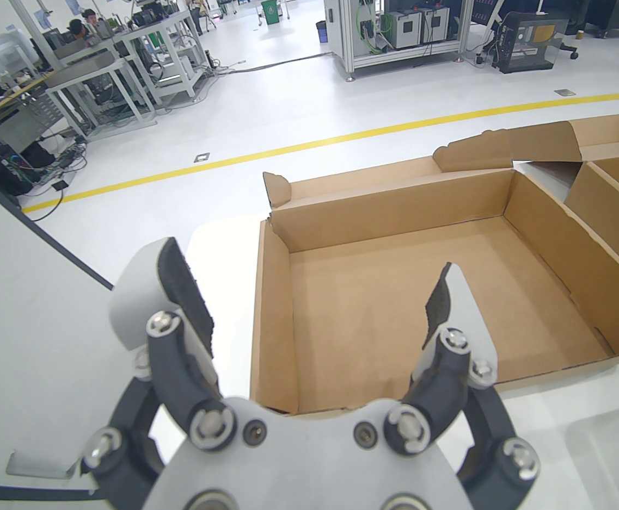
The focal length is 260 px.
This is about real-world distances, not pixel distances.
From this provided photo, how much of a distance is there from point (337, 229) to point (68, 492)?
0.627 m

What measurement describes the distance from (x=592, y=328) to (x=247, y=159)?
212.3 cm

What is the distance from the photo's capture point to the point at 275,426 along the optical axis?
0.194 feet

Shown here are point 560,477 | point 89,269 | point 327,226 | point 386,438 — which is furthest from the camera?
point 89,269

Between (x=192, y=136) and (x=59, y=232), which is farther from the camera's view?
(x=192, y=136)

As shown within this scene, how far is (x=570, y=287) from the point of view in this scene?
0.821 ft

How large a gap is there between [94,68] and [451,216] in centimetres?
391.1

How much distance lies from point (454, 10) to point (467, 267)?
11.361 ft

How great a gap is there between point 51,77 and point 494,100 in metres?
4.526

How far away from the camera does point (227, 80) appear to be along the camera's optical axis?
3.445m

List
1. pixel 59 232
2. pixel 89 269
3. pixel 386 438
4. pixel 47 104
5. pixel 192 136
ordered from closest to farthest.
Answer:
pixel 386 438 < pixel 89 269 < pixel 59 232 < pixel 192 136 < pixel 47 104

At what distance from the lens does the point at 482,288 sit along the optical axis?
0.280m

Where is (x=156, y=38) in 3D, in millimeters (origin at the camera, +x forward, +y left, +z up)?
(3099, 1956, 2761)

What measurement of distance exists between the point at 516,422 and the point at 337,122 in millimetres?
2315

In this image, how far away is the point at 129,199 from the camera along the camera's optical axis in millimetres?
1984

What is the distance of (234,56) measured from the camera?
13.273ft

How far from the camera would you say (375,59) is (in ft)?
8.266

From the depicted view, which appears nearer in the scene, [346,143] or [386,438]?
[386,438]

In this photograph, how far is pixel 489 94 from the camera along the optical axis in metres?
2.038

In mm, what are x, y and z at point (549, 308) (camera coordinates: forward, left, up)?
(249, -241, -53)

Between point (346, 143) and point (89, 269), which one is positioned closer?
point (89, 269)

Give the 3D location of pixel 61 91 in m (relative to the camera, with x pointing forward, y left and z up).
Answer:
(2.879, 3.019, 1.984)

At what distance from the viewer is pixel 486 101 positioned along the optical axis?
6.440 feet
